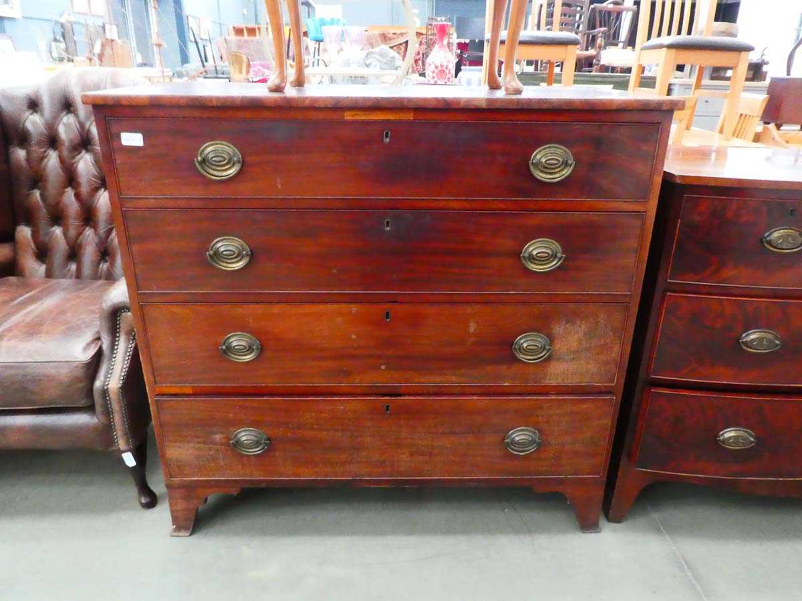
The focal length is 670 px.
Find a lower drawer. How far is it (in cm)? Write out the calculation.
Pixel: (384, 437)
Edge pixels: (163, 437), (605, 437)
Apparent span = 605 − 163 = 442 px
Actual span ≈ 95.8 cm
Depth = focal length × actual span ÷ apparent span = 670 × 95.8 ÷ 442 = 145.2 cm
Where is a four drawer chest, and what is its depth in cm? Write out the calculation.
Pixel: (381, 280)
Edge pixels: (128, 276), (637, 288)
Apparent span = √((637 − 128)² + (288 − 276)²) = 509 px
Actual span ≈ 98.7 cm
Depth = focal length × actual span ÷ apparent span = 670 × 98.7 ÷ 509 = 129.9 cm
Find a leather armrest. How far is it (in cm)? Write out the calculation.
Pixel: (120, 372)
Edge pixels: (113, 284), (125, 451)
Apparent span = √((125 − 113)² + (451 − 284)²) = 167 px
Actual span ≈ 36.6 cm
Depth = focal length × actual span ÷ apparent span = 670 × 36.6 ÷ 167 = 146.8 cm
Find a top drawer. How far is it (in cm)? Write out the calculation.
Pixel: (384, 157)
Edge pixels: (115, 157), (653, 161)
Apparent span = √((653 − 115)² + (161 − 157)²) = 538 px
Actual span ≈ 97.0 cm
Depth = focal length × actual span ÷ apparent span = 670 × 97.0 ÷ 538 = 120.8 cm
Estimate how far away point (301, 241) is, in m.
1.277
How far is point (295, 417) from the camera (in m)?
1.438
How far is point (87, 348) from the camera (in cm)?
146.9
